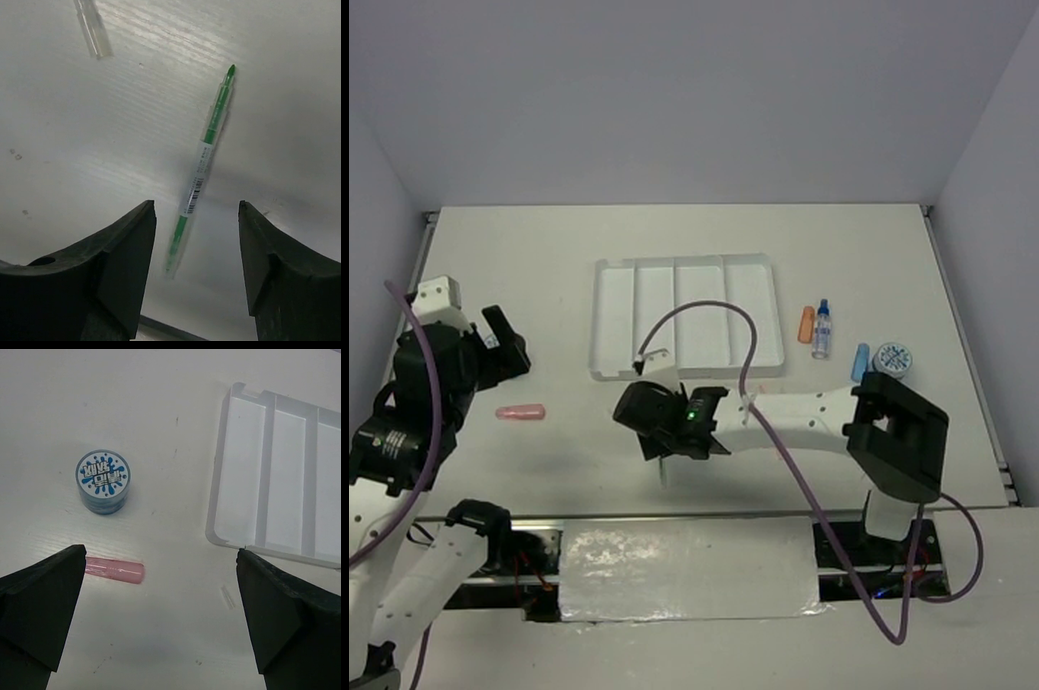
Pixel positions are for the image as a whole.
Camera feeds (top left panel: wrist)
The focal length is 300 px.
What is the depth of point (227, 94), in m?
0.169
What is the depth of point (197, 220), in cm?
19.2
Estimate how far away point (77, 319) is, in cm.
6.4
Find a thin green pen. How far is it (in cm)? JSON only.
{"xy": [208, 147], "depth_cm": 17.9}
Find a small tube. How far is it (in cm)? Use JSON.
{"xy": [91, 23], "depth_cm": 16.5}
